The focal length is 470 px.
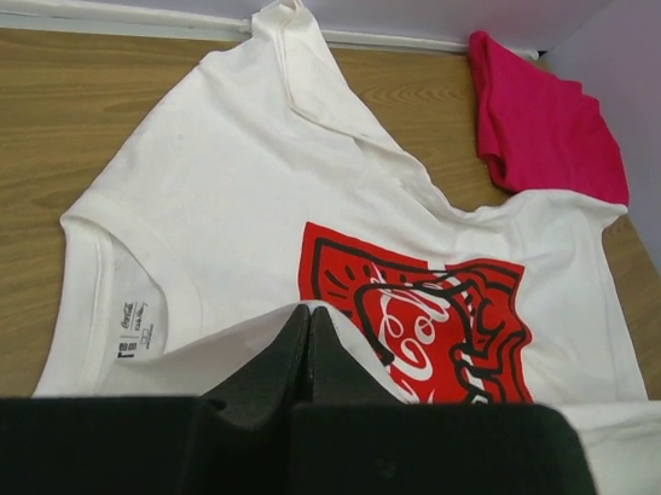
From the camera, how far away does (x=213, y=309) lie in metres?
0.335

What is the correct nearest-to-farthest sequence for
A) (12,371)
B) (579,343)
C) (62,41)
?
1. (12,371)
2. (62,41)
3. (579,343)

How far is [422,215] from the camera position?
1.517 feet

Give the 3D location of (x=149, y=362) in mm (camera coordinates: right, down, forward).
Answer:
(-115, 73, 296)

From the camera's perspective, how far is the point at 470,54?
635mm

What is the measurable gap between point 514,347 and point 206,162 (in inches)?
13.53

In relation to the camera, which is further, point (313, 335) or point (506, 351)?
point (506, 351)

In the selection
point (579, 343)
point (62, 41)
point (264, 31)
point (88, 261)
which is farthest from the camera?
point (579, 343)

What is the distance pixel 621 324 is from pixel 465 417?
67.0 centimetres

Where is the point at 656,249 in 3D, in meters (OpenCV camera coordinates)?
(0.495, 0.003, 0.710)

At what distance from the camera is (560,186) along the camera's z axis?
595mm

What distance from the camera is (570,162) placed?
629mm

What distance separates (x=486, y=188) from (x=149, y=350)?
1.362 feet

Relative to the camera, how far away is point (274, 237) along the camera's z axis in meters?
0.384

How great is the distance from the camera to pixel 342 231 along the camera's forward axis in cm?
41.9

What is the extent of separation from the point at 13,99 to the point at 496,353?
17.92 inches

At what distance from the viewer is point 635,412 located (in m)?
0.492

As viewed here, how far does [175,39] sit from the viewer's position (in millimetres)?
415

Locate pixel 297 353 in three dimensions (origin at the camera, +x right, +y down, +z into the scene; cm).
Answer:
(-0.7, 2.3, 10.2)

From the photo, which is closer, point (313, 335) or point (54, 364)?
point (313, 335)

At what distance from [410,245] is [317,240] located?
0.330 ft

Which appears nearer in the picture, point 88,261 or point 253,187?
point 88,261

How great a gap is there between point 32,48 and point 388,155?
305mm
